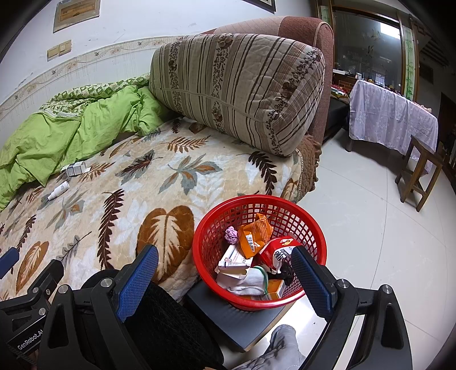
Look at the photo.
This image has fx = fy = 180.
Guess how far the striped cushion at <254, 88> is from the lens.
approximately 37 cm
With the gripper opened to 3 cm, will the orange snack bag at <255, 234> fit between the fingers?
no
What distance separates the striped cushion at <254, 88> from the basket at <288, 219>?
approximately 32 cm
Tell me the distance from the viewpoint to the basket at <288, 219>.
approximately 32 cm
